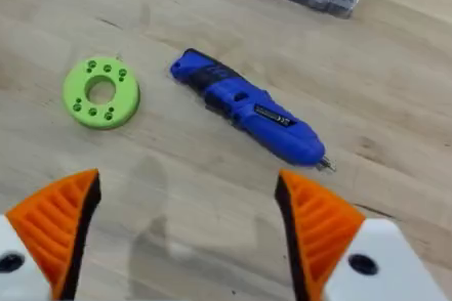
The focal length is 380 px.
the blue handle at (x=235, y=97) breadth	5 cm.
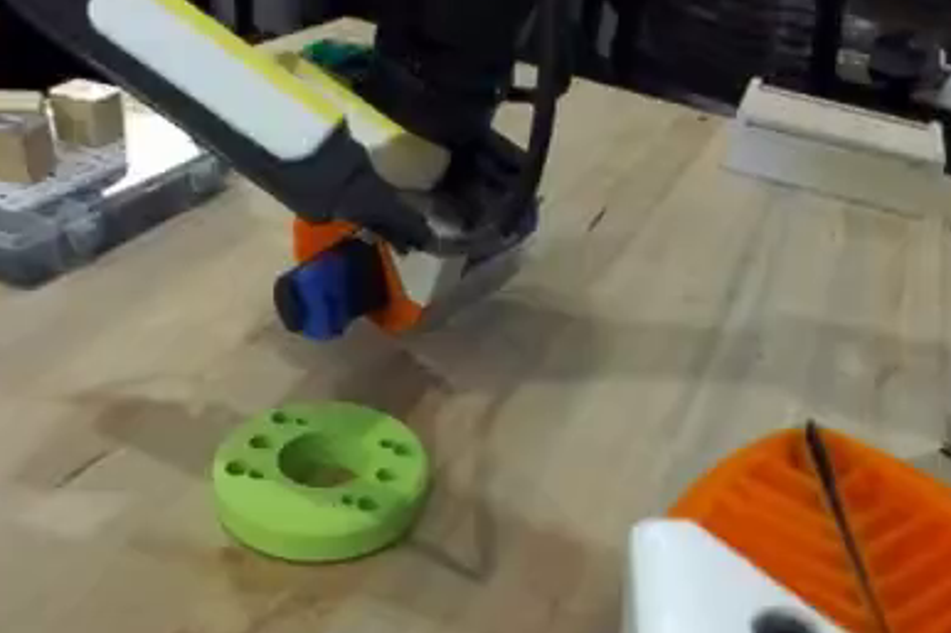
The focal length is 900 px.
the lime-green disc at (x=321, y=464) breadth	9 cm.
